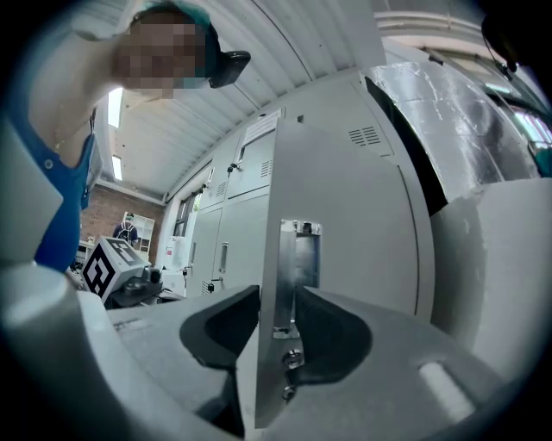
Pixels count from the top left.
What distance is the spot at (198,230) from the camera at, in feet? 2.0 ft.
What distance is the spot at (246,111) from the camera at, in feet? 4.8 ft.
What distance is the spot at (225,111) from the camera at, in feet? 4.6 ft.
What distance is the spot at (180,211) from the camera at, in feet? 12.1 ft.
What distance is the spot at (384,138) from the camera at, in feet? 0.7 ft.
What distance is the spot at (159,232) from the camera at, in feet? 12.0 ft.
